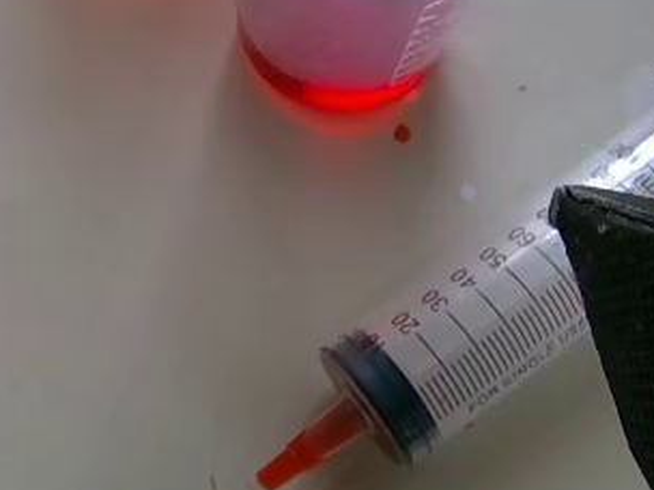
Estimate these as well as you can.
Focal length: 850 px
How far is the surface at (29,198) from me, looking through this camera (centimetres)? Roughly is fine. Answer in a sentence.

It's about 26 cm away.

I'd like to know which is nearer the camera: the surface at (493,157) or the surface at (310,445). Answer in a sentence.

It's the surface at (310,445).

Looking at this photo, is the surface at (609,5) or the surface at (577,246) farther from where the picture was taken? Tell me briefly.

The surface at (609,5), by depth.

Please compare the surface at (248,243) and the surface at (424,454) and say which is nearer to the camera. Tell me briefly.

Should be the surface at (424,454).

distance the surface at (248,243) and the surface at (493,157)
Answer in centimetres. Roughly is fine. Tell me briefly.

Somewhere around 8 cm.

